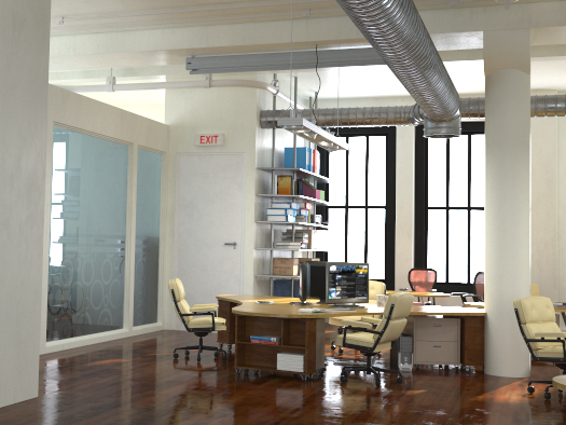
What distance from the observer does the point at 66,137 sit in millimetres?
12752

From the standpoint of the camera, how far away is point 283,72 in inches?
620

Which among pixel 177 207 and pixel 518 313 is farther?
pixel 177 207

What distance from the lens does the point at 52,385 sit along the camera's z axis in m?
9.48

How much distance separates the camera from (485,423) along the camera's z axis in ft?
28.9

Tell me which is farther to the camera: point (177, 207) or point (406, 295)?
point (177, 207)

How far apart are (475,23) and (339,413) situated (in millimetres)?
5551

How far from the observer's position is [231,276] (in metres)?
16.1

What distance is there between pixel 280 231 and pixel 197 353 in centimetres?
516

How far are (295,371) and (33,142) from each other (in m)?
4.08

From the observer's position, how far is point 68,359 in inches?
457

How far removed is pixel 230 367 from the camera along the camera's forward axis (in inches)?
461

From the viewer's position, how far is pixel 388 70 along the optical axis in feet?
53.9

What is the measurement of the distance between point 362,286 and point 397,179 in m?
6.91

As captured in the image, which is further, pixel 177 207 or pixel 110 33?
pixel 177 207

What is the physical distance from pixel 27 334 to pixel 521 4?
7.15 m

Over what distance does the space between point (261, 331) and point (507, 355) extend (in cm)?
305

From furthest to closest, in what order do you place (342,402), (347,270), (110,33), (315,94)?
(315,94)
(110,33)
(347,270)
(342,402)

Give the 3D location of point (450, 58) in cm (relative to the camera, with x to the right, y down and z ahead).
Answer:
(243, -229, 1486)

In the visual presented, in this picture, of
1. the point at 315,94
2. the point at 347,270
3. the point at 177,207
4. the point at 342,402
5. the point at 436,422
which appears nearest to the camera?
the point at 436,422

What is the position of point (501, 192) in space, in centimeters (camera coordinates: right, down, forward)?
(259, -25, 1228)

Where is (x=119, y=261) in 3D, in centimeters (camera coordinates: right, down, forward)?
(-251, 76, 1458)

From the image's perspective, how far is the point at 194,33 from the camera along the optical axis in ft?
42.6
